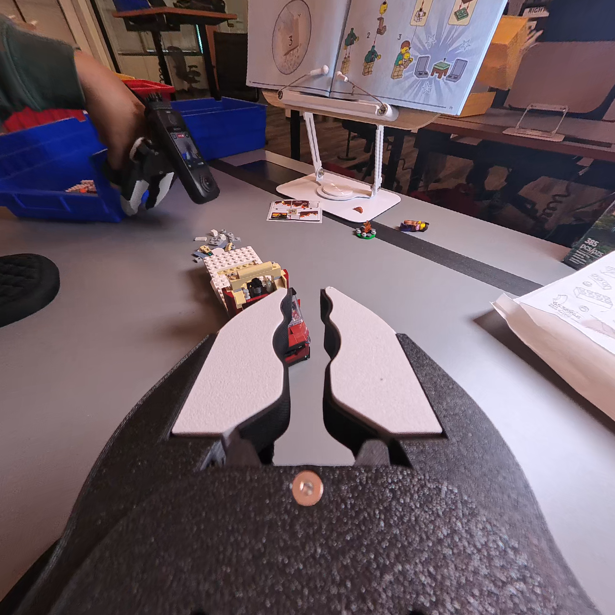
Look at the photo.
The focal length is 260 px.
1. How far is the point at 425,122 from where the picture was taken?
about 349 millimeters
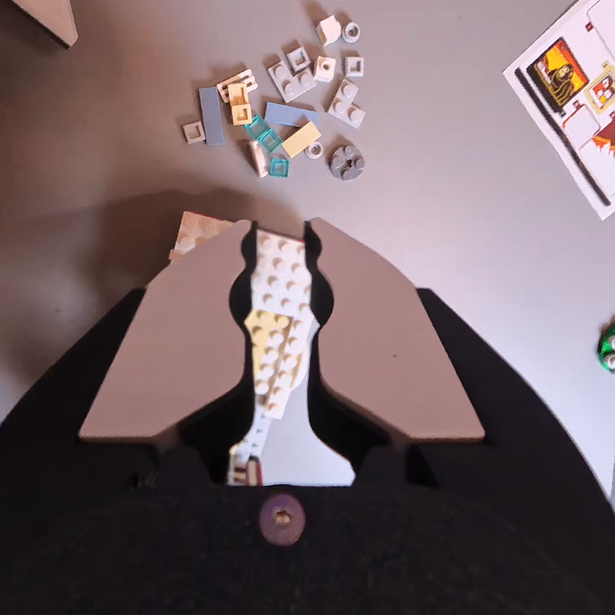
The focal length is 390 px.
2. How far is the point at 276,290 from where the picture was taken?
about 164 millimeters
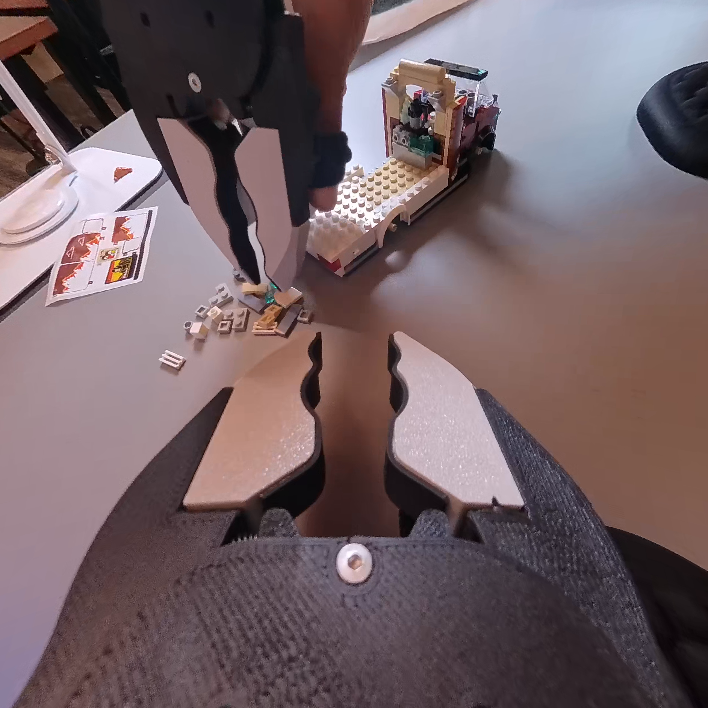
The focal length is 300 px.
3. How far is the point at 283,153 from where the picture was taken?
about 131 millimeters
